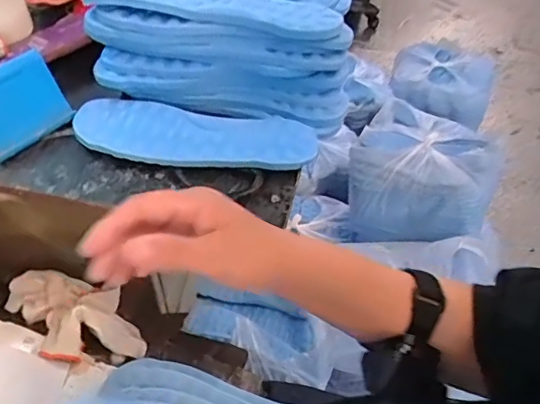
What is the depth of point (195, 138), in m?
0.53
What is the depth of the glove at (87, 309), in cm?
62.9
